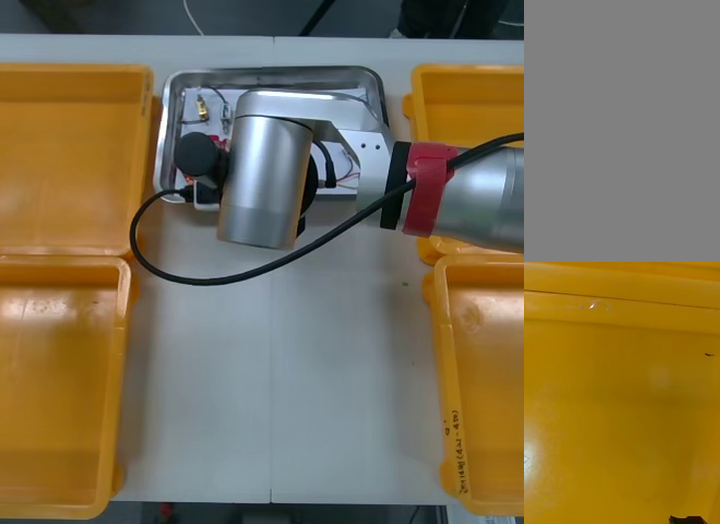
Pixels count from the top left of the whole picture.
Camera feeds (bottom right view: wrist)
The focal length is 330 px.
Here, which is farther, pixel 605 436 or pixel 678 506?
pixel 678 506

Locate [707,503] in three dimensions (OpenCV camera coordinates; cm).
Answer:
(8.9, 11.6, 35.5)

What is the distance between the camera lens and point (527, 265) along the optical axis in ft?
0.539

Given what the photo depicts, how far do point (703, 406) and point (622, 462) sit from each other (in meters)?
0.091

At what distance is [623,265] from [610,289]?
0.057m

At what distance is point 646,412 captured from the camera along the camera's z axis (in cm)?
29.2

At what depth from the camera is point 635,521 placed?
13.79 inches

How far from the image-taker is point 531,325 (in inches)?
9.46

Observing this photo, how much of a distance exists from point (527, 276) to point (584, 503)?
23.7 centimetres

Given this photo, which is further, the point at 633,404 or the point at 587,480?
the point at 587,480

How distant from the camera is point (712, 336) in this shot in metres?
0.271

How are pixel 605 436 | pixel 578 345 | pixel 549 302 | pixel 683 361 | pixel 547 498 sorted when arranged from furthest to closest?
pixel 547 498 → pixel 605 436 → pixel 683 361 → pixel 578 345 → pixel 549 302

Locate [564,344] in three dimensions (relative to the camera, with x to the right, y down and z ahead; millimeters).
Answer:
(-46, -38, 252)

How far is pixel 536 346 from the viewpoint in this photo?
0.249m

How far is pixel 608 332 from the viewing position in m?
0.254

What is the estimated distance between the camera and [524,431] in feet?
0.921

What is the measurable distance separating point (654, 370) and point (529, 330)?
4.22 inches
